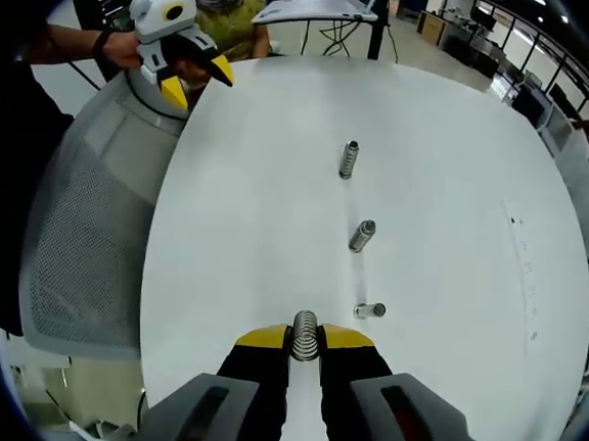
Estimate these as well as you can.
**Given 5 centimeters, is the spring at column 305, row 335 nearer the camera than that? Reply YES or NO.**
NO

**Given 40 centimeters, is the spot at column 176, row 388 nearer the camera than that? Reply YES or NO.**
YES

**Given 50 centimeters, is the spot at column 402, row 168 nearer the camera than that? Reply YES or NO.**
YES

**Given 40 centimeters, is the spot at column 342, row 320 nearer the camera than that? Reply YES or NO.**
YES

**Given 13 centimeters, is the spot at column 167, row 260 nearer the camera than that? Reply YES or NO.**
NO

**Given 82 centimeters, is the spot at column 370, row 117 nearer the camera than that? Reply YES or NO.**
YES

